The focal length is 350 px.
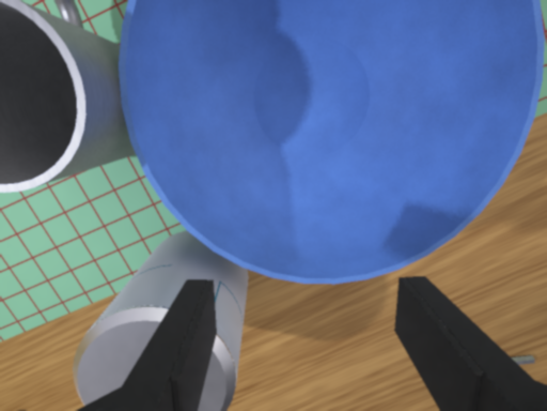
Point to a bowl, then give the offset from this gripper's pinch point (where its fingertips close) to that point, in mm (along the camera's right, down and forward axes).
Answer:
(328, 123), offset (26, -85, 122)

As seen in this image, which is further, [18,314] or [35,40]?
[18,314]

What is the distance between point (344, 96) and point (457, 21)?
7.2 cm

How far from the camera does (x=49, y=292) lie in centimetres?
26.4

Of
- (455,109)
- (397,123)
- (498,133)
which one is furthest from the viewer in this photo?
(397,123)

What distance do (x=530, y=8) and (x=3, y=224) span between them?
333mm

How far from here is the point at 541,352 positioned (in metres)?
0.288

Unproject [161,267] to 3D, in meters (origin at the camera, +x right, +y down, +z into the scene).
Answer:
(-0.061, 0.033, 0.190)

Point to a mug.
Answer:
(52, 97)

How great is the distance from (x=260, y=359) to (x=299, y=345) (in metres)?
0.035

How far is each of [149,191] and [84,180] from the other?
0.044m

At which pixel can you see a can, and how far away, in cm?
(146, 309), 15.0 cm

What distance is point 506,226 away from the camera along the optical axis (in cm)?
25.9

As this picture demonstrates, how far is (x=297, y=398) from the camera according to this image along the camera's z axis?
296 mm

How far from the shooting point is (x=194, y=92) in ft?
0.665

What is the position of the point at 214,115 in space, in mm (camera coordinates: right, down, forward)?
(-37, -56, 215)

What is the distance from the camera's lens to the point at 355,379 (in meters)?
0.292

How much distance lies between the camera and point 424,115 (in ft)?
0.696

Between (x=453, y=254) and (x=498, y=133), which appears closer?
(x=498, y=133)

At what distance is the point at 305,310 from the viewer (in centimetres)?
27.4
